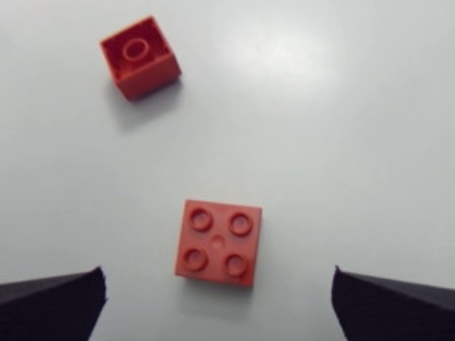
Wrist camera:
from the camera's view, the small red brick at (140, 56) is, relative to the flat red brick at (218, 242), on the left.
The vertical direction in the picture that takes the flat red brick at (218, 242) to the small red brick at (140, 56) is up.
